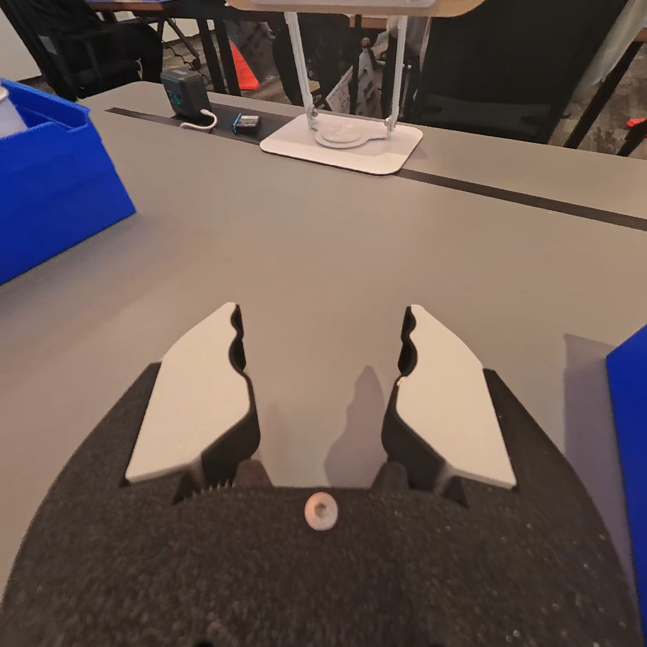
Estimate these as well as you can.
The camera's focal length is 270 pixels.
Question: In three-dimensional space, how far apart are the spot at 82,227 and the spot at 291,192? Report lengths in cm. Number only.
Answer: 23.7

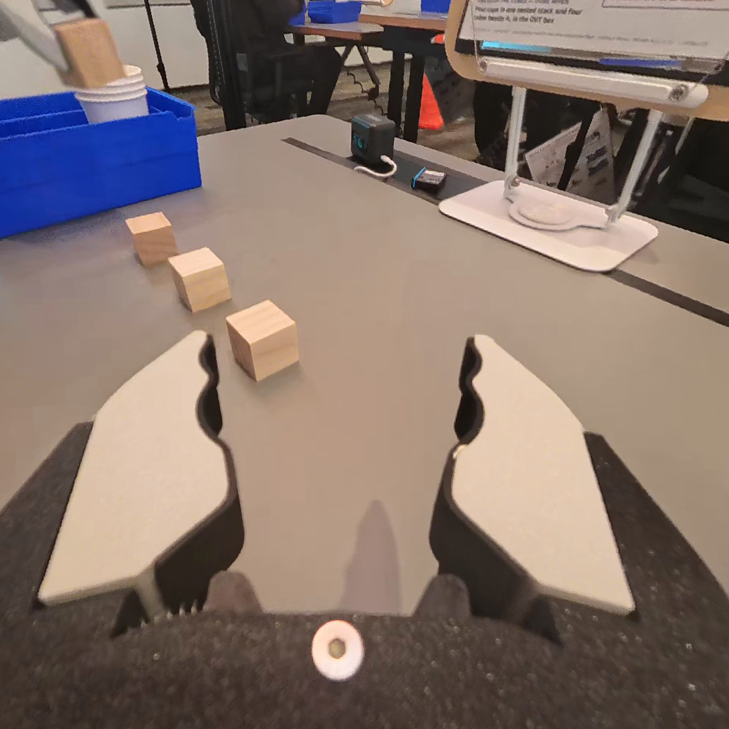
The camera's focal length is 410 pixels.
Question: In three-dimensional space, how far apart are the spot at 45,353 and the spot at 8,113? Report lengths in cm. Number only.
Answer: 47.0

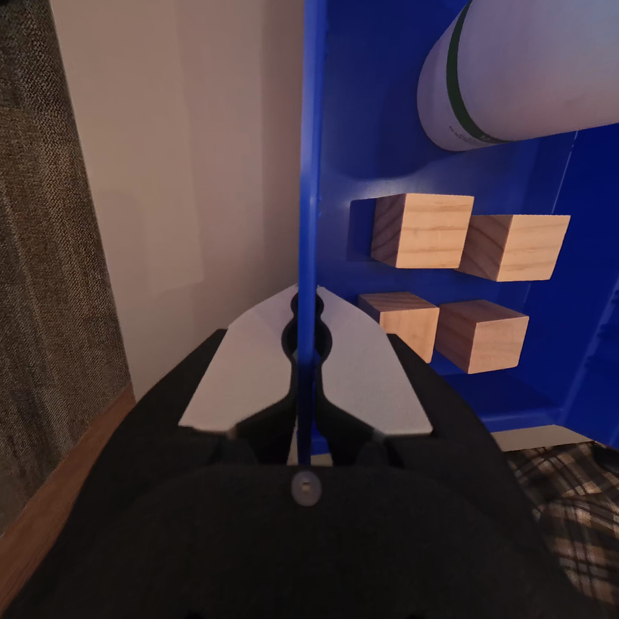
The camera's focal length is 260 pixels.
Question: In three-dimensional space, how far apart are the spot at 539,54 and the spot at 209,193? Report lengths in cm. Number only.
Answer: 15.1

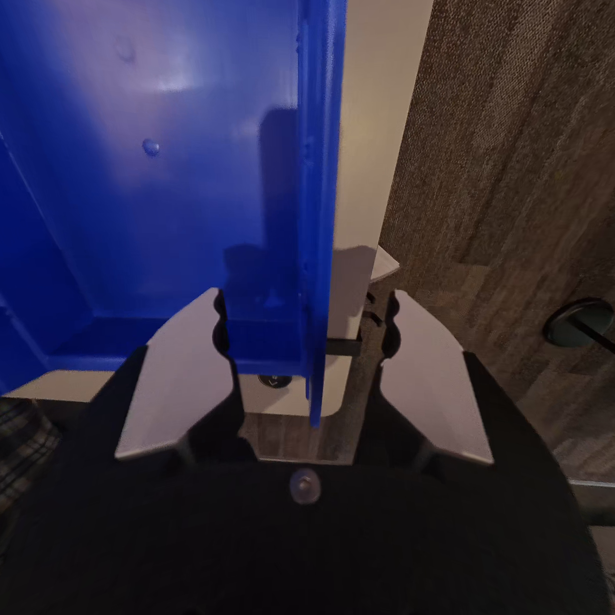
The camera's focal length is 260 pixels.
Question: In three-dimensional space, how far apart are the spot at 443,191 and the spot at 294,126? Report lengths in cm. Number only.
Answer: 86.8

